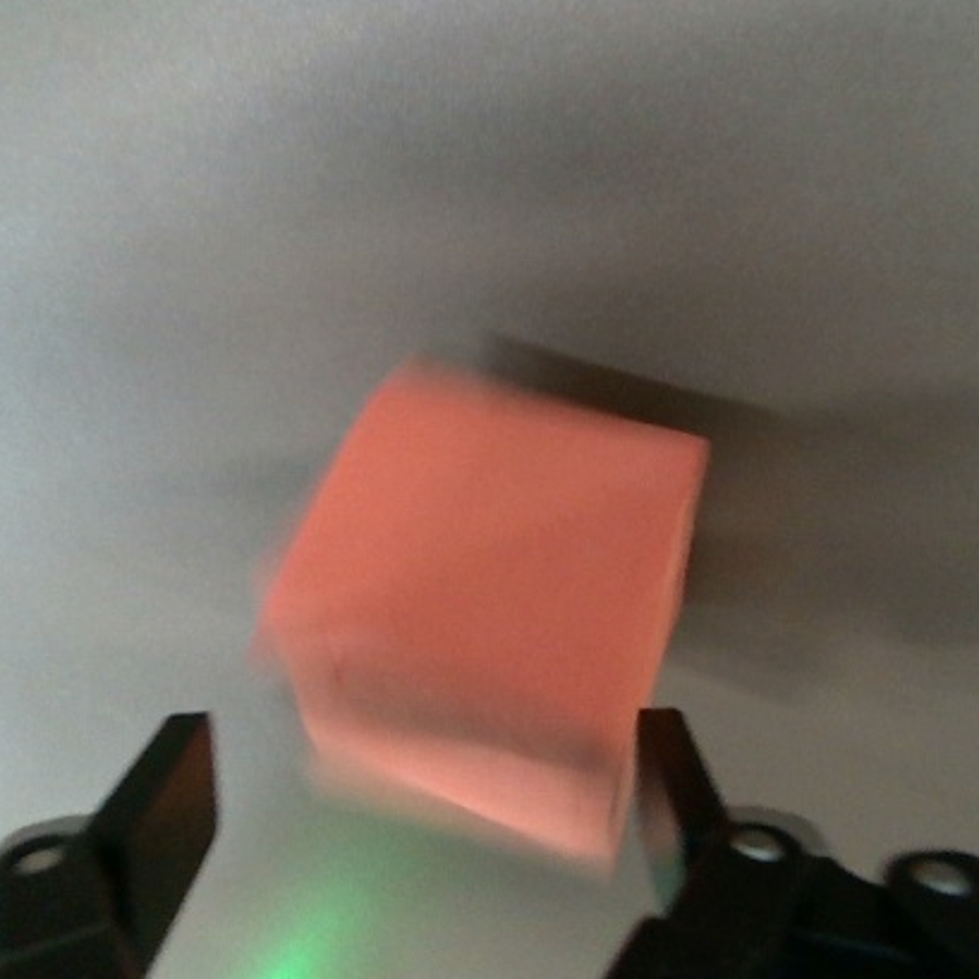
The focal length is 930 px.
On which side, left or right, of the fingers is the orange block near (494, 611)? The answer is right.
